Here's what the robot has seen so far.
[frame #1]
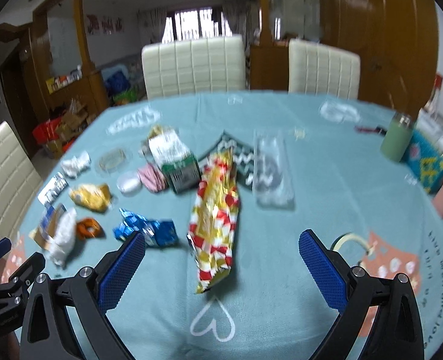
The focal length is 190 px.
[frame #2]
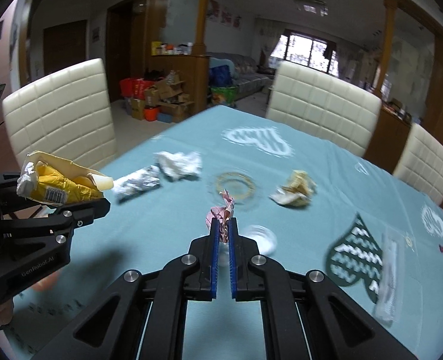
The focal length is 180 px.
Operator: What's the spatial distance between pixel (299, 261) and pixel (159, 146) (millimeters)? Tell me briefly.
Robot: ~327 millimetres
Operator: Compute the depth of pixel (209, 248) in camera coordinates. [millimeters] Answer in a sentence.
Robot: That's 91 millimetres.
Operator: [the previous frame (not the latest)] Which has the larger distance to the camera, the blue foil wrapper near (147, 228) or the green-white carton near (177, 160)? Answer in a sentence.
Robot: The green-white carton is further.
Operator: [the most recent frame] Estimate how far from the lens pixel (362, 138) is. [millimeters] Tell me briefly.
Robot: Estimated at 498 millimetres.
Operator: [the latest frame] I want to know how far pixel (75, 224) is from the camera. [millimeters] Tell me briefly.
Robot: Estimated at 101 millimetres.
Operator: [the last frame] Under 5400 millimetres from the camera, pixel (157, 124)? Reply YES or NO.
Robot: YES
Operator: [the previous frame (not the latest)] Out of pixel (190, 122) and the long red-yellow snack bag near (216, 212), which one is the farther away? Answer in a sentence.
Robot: Pixel (190, 122) is the farther one.
